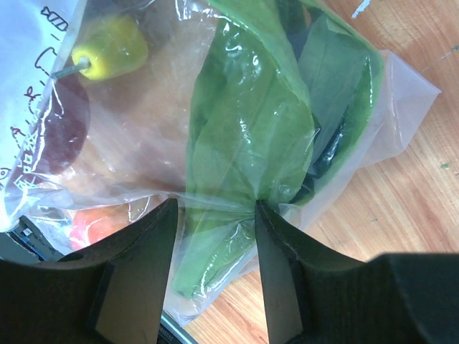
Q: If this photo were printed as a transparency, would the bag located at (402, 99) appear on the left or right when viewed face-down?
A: left
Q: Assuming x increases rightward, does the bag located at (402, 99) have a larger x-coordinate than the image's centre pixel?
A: yes
